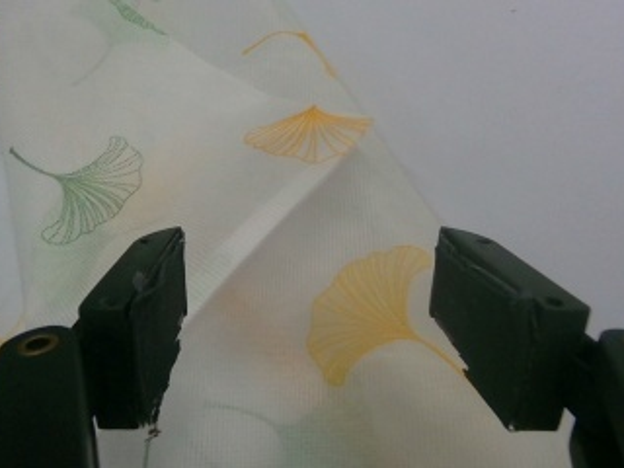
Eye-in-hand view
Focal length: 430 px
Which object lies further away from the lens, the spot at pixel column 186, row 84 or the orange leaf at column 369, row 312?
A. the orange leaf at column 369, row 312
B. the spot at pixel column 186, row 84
B.
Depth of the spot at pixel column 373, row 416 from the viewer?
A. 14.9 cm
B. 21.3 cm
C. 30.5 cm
A.
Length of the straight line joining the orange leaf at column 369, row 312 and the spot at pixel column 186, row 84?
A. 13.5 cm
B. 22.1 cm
A.
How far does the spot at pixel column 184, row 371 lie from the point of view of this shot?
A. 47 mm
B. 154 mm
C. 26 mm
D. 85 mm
B.
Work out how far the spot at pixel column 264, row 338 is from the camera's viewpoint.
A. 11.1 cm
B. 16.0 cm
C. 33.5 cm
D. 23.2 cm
B.
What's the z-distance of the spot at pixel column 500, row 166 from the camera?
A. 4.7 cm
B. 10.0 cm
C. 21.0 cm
C.
